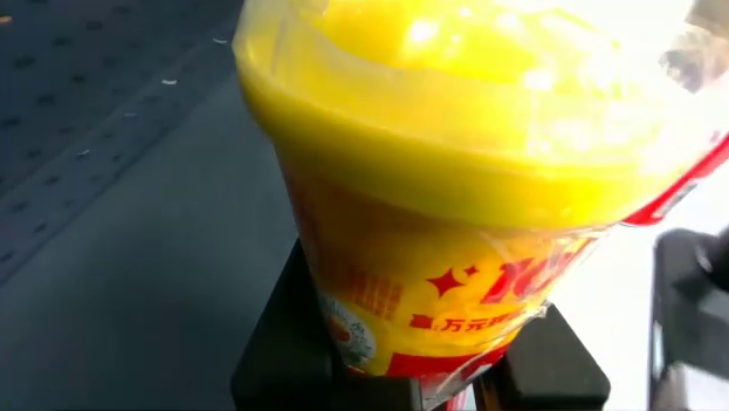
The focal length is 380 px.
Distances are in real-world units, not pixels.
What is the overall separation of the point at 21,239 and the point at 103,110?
0.101m

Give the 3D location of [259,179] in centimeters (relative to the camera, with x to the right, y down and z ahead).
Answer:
(-8.9, -2.2, 32.7)

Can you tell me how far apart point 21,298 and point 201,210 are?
0.120 meters

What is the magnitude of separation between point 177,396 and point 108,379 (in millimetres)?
41

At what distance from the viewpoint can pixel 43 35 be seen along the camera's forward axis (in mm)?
222

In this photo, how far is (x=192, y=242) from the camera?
0.923 ft

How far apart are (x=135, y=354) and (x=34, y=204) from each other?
0.404 ft

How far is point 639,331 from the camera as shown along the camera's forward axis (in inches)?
18.88

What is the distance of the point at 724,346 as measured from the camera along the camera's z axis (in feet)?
1.473

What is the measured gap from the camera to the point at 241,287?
0.267 m

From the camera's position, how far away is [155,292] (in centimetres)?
25.6

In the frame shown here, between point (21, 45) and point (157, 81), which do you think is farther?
point (157, 81)

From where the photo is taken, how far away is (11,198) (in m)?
0.241

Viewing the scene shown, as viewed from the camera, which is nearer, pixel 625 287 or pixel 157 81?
pixel 157 81

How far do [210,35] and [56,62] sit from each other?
0.496 feet

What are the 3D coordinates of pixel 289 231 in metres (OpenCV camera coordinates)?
(-0.058, 0.020, 0.299)

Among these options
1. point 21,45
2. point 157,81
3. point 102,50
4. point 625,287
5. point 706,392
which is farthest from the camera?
point 625,287

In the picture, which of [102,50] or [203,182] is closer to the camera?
[102,50]

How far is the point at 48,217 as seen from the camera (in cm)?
26.6

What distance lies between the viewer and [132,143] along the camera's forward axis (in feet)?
1.017

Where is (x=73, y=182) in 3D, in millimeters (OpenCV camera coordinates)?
(-208, -17, 274)

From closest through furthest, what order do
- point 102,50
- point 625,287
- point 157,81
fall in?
point 102,50, point 157,81, point 625,287

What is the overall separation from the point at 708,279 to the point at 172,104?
665 mm
